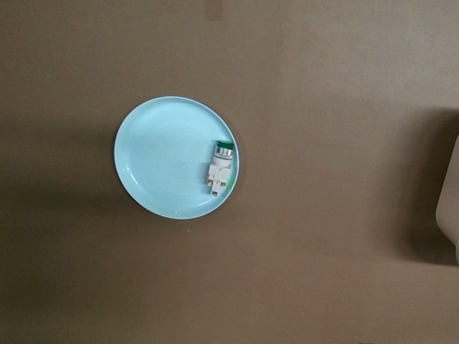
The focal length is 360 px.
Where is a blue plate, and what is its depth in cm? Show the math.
Position in the image: (166, 139)
Opposite edges: (114, 157), (238, 157)
Size in the image = 238 − 114 = 124 px
Physical size ≈ 18.5 cm
Distance = focal length × physical size / size in the image = 360 × 18.5 / 124 = 53.7 cm
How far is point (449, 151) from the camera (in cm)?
56.1
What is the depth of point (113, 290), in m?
0.626
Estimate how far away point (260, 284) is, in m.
0.632
